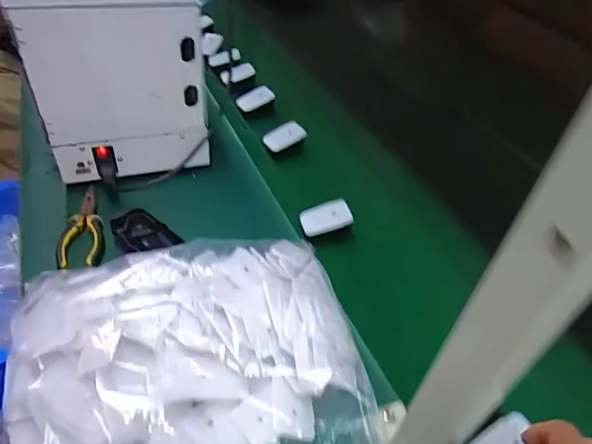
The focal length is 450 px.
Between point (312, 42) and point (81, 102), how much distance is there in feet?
3.746

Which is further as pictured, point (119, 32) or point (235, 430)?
point (119, 32)

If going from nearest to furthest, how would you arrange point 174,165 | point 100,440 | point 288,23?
point 100,440 < point 174,165 < point 288,23

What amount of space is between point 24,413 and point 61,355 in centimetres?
5.3

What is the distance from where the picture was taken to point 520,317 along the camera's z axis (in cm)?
24.7

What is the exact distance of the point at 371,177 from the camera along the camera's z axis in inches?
53.82

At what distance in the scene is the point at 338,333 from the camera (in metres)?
0.465

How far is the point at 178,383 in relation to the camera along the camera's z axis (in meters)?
0.401

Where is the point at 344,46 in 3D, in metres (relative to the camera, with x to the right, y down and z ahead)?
(0.164, -0.598, 1.516)

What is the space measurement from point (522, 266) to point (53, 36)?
546 millimetres

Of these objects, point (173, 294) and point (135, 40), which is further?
point (135, 40)

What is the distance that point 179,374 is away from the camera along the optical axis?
404 mm

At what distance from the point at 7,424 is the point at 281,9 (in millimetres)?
1522

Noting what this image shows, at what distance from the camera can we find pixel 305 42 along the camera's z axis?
1.543 m

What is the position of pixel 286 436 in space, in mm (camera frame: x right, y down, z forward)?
(-8, 195, 404)

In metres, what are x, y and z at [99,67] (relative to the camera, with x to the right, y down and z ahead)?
(-0.249, -0.196, 0.563)

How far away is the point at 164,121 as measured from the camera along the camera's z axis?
0.641 meters

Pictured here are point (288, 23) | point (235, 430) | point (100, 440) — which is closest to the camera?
point (100, 440)

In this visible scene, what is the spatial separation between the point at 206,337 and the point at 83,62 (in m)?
0.379

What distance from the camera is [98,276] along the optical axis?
17.98 inches

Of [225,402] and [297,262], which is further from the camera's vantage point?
[297,262]

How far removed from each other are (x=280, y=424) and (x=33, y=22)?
0.505 m

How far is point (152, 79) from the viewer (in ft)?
1.955
